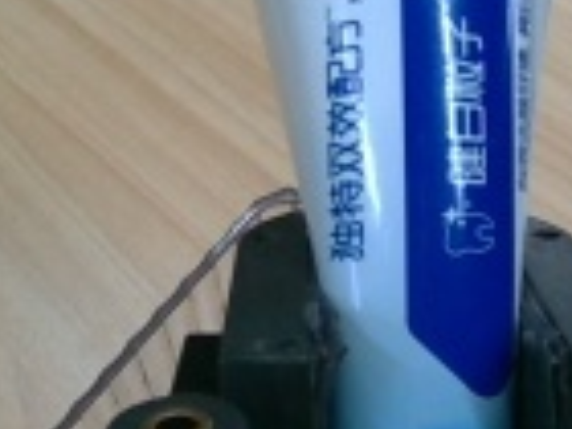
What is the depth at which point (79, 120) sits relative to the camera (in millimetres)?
315

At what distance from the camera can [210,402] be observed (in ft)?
0.245

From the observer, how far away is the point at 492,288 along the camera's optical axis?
0.081 meters

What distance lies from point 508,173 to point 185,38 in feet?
0.899

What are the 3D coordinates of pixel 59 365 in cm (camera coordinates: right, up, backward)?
(-6.5, -4.4, -25.7)

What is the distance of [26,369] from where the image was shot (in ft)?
0.843

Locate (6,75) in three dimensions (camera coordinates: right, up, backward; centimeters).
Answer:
(-10.2, 5.1, -33.0)

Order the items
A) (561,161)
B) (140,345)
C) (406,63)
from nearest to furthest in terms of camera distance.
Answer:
(406,63)
(140,345)
(561,161)

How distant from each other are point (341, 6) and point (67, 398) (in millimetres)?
198

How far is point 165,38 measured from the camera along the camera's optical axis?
0.341m

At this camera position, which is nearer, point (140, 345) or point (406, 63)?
point (406, 63)

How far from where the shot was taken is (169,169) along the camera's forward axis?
11.85 inches

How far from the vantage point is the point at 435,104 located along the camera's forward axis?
7.9 cm

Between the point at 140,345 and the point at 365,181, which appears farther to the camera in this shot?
the point at 140,345

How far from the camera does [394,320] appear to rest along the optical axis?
0.081 meters

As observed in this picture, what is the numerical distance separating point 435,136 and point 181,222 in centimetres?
21.4

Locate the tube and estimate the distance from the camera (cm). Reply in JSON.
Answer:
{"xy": [406, 51], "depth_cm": 7.8}

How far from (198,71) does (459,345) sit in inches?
10.27
